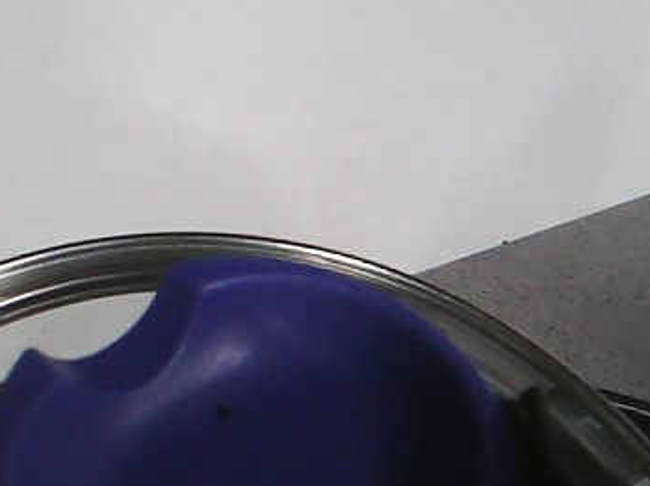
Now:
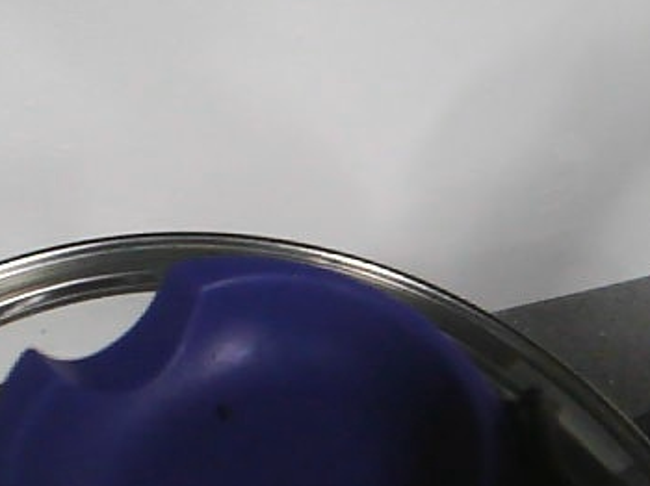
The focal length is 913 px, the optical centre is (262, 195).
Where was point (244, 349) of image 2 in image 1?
moved
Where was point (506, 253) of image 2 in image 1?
hidden
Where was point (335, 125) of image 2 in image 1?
[101, 136]
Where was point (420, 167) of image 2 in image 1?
[201, 174]
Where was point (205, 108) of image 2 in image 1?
out of view
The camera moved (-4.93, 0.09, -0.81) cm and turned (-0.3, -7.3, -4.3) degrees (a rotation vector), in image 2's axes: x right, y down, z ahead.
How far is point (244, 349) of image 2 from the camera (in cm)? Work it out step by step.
Same point in image 1: it moved, so can't triangulate
Estimated depth ≈ 10.6 cm
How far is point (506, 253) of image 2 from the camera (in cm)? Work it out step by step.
Same point in image 1: hidden, so can't triangulate
Estimated depth ≈ 50.8 cm
